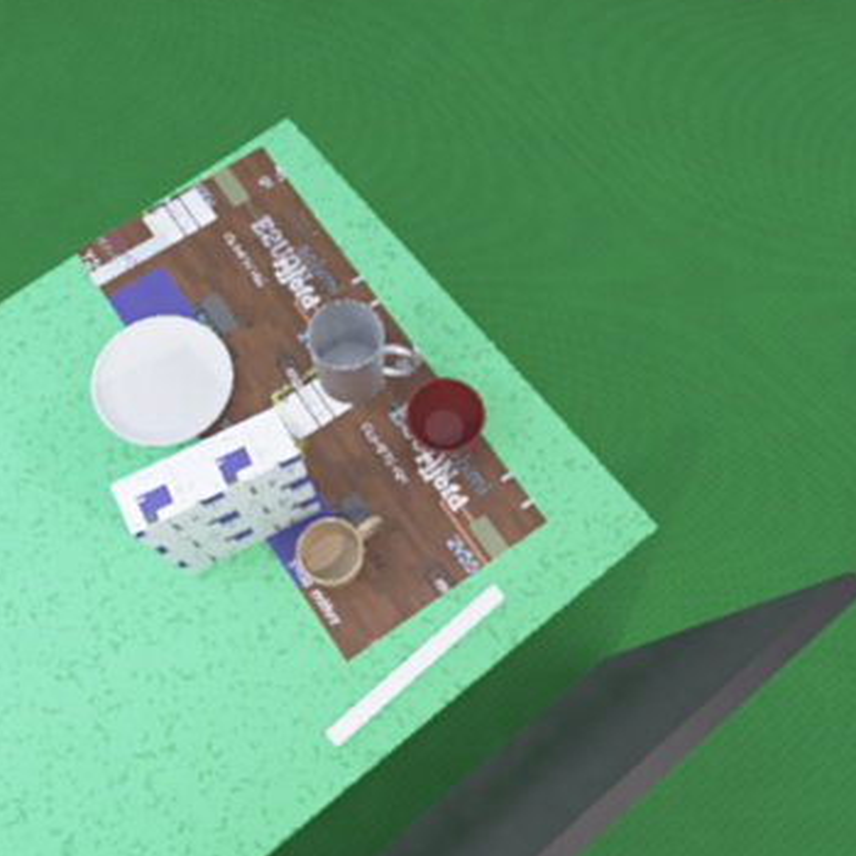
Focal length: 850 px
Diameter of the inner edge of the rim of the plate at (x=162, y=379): 16.5 cm
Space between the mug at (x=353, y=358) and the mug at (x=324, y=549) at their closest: 15.6 cm
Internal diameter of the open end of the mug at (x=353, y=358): 8.5 cm
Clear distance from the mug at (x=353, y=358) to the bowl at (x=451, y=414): 1.8 cm
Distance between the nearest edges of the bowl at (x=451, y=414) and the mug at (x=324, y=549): 9.7 cm
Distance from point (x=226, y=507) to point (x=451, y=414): 33.4 cm
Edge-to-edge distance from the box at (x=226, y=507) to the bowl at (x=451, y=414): 13.4 cm
